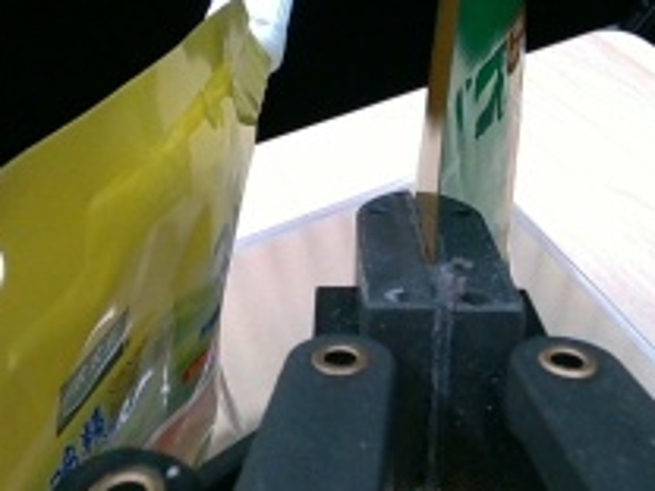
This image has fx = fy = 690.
Operator: Need to know the nearer one: the spot at pixel 171,335 or the spot at pixel 458,435.
Options: the spot at pixel 171,335 | the spot at pixel 458,435
Robot: the spot at pixel 458,435
Operator: What is the depth value of the spot at pixel 70,240?
Options: 86 mm | 45 mm | 164 mm
Robot: 86 mm
Operator: Tell me the distance from the camera to the spot at pixel 628,108.
Options: 57 mm | 111 mm | 215 mm | 417 mm
Robot: 417 mm
